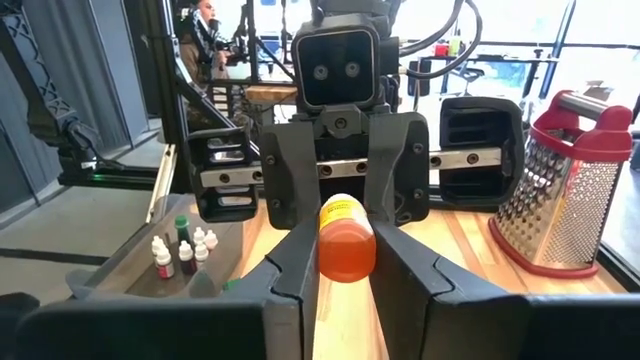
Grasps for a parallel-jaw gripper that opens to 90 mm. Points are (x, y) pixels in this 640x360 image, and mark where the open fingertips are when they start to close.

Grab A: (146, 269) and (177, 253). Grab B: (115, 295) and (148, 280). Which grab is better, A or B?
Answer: A

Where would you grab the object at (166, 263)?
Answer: [[147, 267], [175, 255]]

